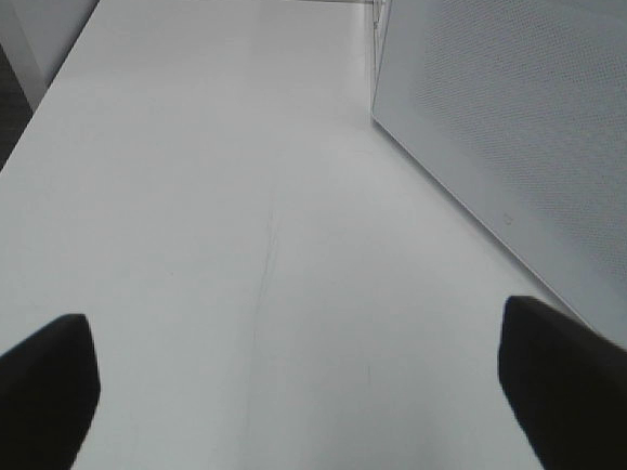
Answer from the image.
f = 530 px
Prompt: How far is point (49,178) from me, looking through this camera?
Response: 48.5cm

Prompt: Estimate the real-world distance between point (418,53) and point (337,323).
Response: 23.5cm

Prompt: I want to know how far point (511,165) is from point (154,382).
Response: 30.1cm

Prompt: Depth estimate for point (511,165), please.
Response: 40.2cm

